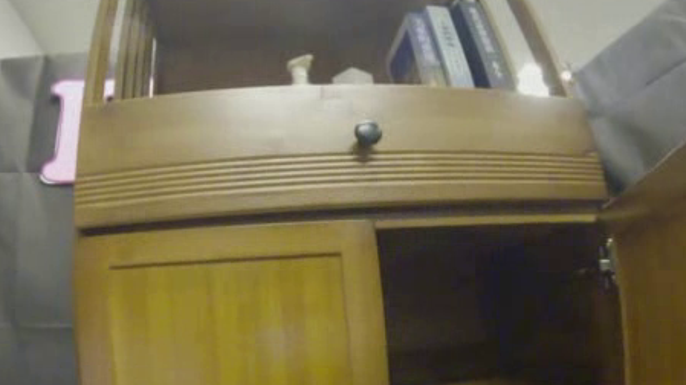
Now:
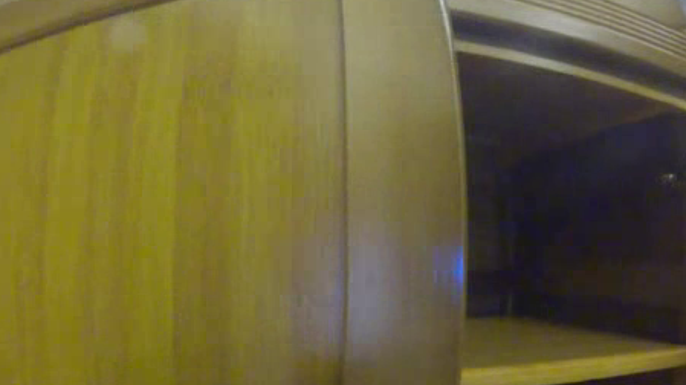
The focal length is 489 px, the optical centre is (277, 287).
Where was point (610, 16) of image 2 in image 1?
[518, 169]
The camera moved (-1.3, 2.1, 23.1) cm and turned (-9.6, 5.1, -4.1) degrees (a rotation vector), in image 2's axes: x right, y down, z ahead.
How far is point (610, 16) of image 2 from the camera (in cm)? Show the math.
Same point in image 1: (518, 169)
Lens distortion: too large to triangulate
Depth ~ 25.4 cm
